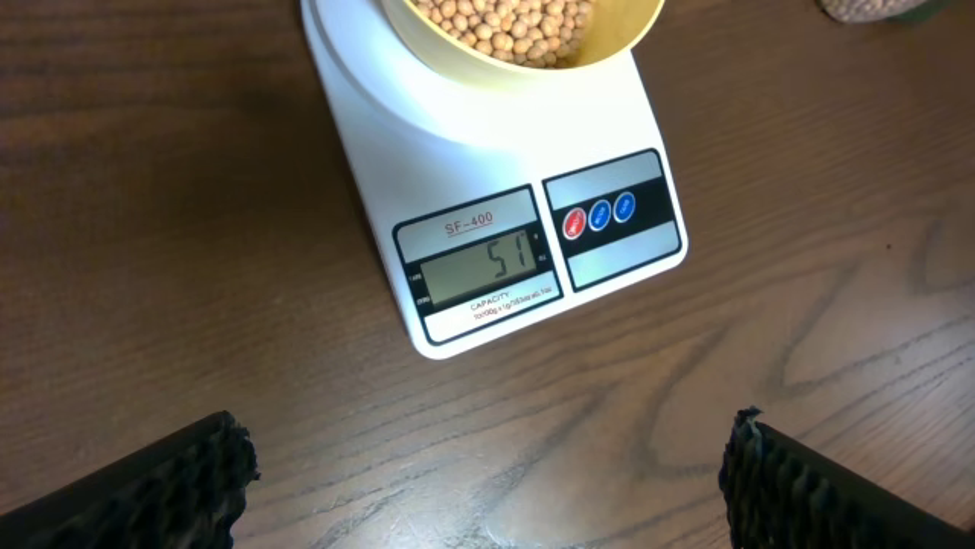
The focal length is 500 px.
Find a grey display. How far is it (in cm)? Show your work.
Position in the image: (492, 261)
Edges: (427, 284), (531, 249)
Apparent size = sqrt((531 - 427)^2 + (284 - 249)^2) = 110 px
Actual size: about 5.0 cm
Distance from the camera = focal length * actual size / apparent size = 500 * 5.0 / 110 = 22.7 cm
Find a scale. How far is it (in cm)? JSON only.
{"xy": [515, 182], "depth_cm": 22.5}
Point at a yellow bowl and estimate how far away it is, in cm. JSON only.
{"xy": [428, 38], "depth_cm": 16.5}
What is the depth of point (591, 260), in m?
0.24
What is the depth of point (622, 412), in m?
0.25
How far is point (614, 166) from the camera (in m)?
0.24
